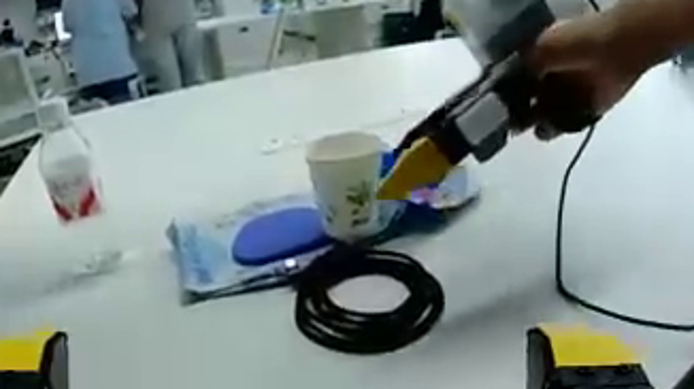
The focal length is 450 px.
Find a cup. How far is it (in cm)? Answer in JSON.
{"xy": [350, 185], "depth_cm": 38.0}
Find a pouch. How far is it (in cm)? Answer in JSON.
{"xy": [252, 247], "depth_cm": 41.6}
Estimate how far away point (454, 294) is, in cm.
32.6
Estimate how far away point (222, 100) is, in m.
1.023
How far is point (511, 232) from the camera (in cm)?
38.6
